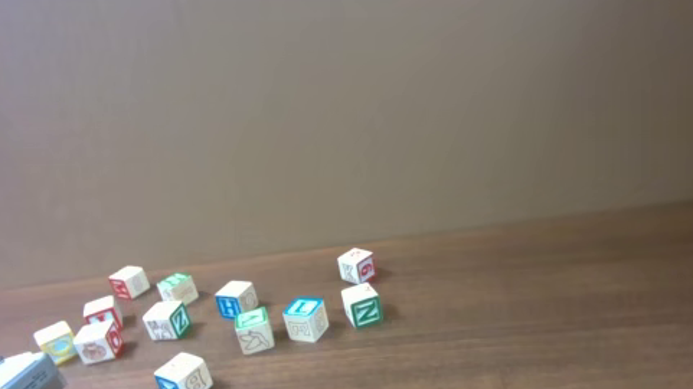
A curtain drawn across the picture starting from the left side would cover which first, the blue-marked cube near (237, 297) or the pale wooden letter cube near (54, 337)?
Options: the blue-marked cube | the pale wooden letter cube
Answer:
the pale wooden letter cube
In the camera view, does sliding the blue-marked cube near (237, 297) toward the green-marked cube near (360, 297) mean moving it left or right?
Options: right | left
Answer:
right
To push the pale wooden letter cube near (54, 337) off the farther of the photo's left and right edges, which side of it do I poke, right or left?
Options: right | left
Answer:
left
